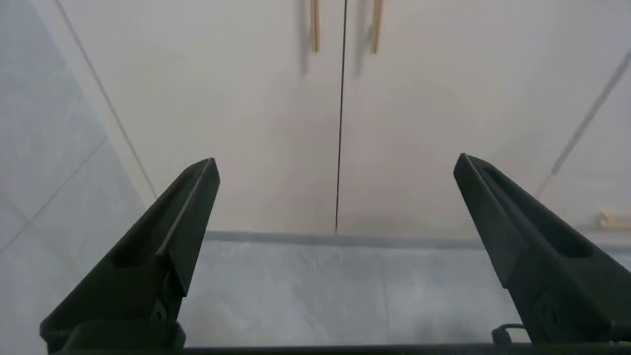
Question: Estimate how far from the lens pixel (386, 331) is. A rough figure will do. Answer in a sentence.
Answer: Along the camera's viewing axis, pixel (386, 331) is 759 mm out.

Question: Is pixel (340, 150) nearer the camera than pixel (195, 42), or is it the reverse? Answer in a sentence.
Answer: Of pixel (340, 150) and pixel (195, 42), the camera is closer to pixel (195, 42).

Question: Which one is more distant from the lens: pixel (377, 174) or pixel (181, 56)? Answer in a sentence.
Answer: Of pixel (377, 174) and pixel (181, 56), the more distant from the viewpoint is pixel (377, 174).

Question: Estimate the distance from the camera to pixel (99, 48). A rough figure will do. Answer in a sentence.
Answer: The depth of pixel (99, 48) is 482 mm.

